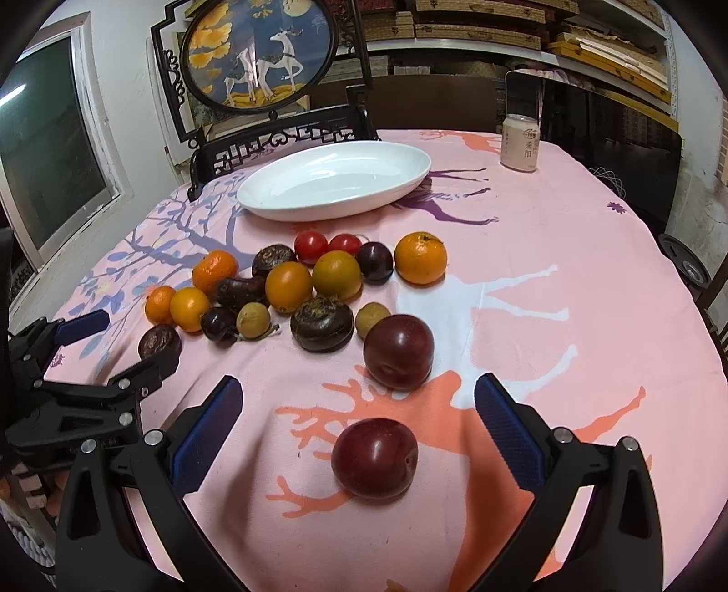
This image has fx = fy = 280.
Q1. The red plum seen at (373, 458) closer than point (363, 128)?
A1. yep

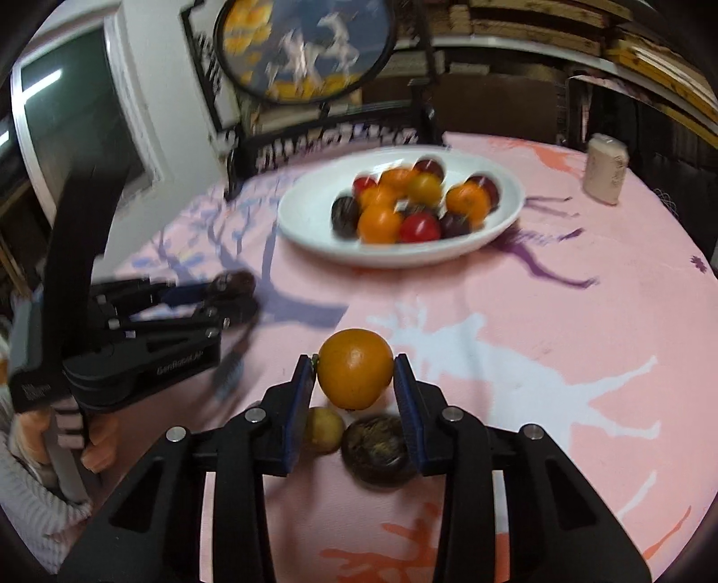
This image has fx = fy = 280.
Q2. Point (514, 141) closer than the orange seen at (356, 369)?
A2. nope

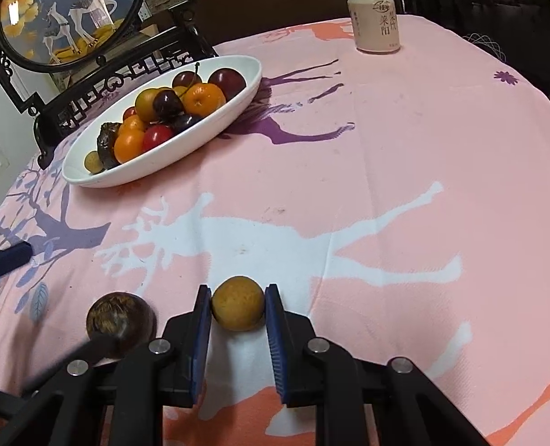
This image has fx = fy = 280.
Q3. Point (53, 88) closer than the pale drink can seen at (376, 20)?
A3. nope

